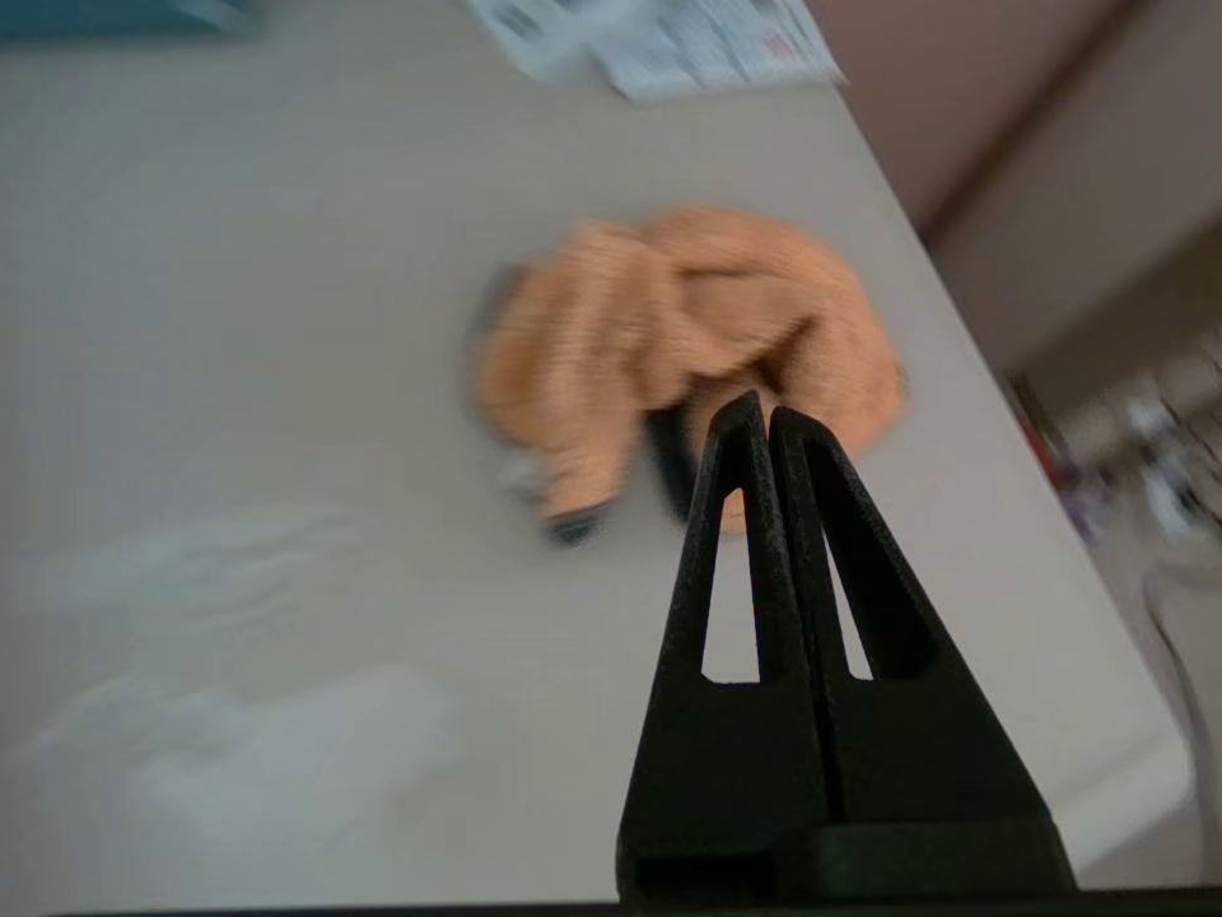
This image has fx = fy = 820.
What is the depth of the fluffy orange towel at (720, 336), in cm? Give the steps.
Real size ≈ 14.9 cm
Edge pixels: (477, 397), (865, 301)
Apparent size = √((865 - 477)² + (397 - 301)²) = 400 px
Distance from the camera = focal length × real size / apparent size = 820 × 14.9 / 400 = 30.5 cm
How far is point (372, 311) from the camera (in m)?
0.31
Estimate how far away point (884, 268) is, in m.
0.38
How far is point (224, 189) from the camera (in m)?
0.32
